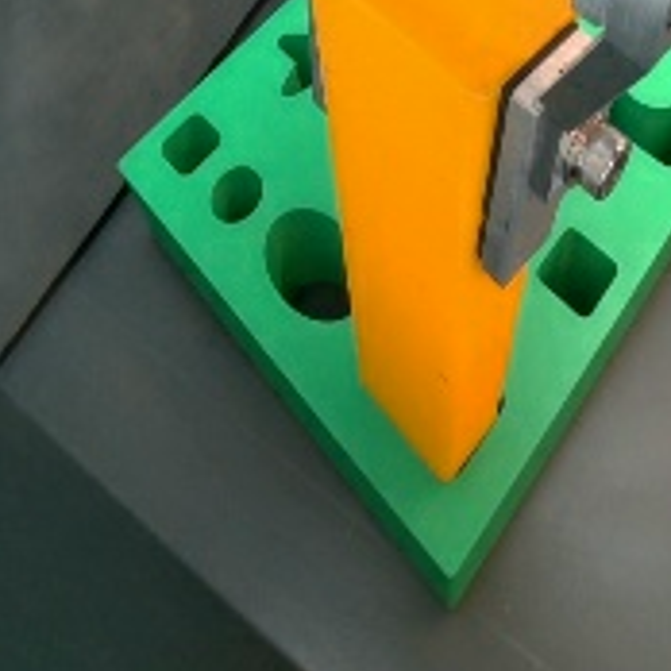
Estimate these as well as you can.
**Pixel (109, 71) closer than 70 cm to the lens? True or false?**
True

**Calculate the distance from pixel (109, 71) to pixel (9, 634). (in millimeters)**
Roughly 279 mm

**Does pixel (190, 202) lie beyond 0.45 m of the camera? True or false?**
False

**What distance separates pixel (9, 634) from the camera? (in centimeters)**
Roughly 17.1 cm

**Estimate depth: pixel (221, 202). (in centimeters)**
Roughly 31.5 cm

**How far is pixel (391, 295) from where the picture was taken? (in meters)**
Roughly 0.174 m

